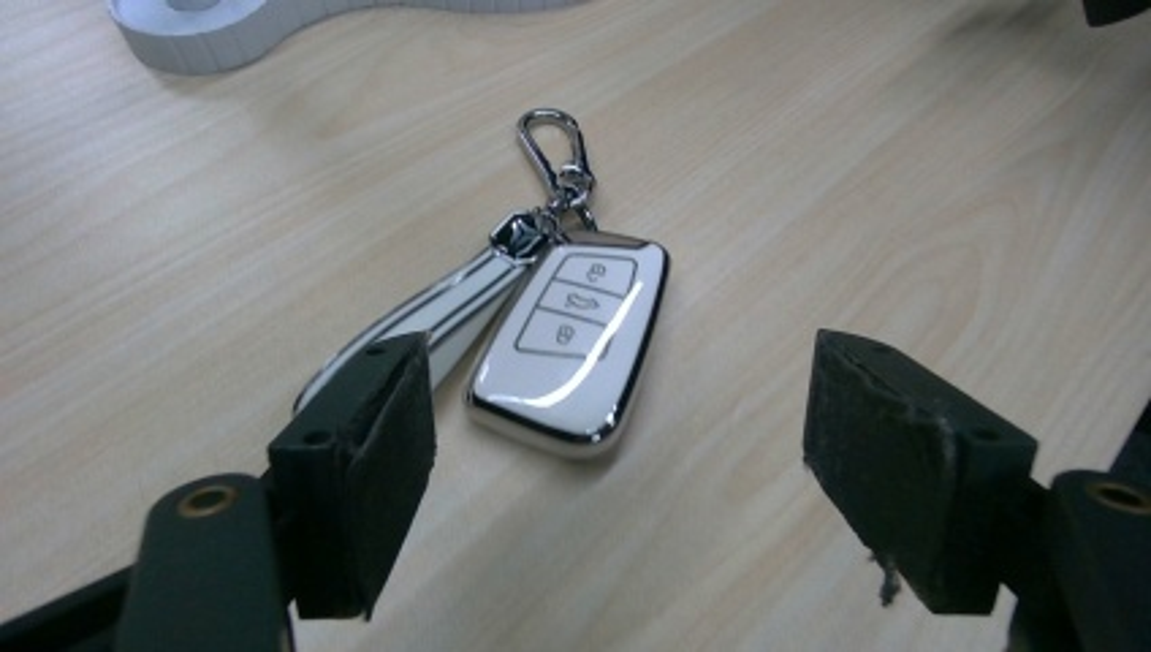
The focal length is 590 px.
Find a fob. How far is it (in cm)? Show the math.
Location: (549, 397)
Endpoints: (506, 315), (642, 361)
Apparent size = sqrt((642 - 506)^2 + (361 - 315)^2) = 144 px
Real size ≈ 3.8 cm
Distance = focal length * real size / apparent size = 590 * 3.8 / 144 = 15.6 cm
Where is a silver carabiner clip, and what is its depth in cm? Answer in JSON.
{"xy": [568, 183], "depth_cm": 19.7}
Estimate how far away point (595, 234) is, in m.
0.176
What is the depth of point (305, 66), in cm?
22.6
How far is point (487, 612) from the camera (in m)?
0.133
